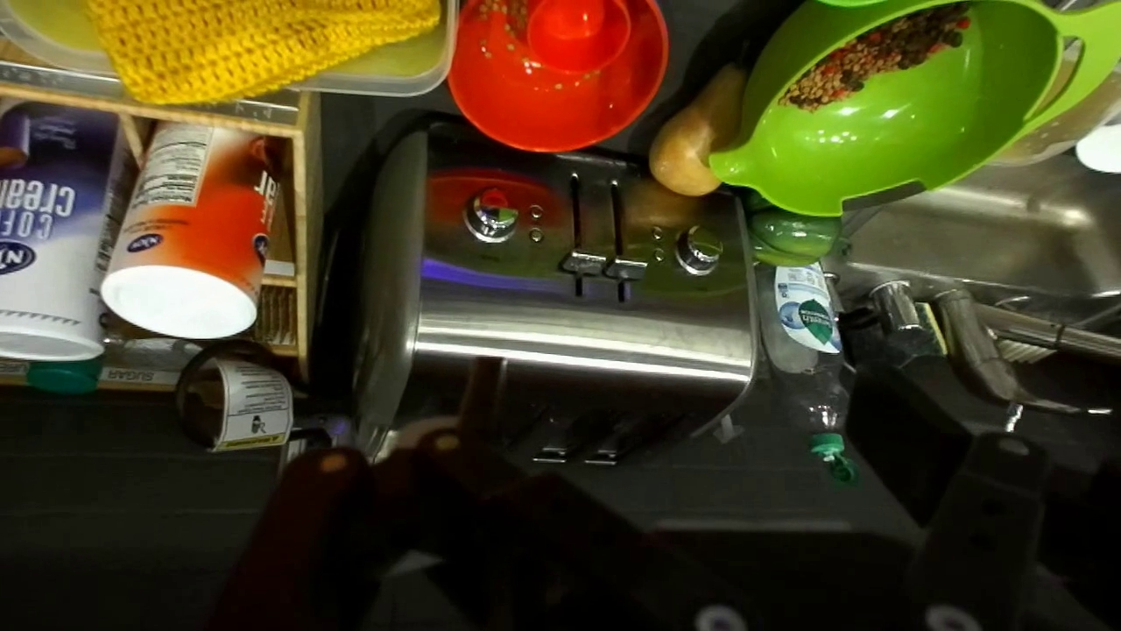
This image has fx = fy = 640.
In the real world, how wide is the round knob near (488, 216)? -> around 3.2 cm
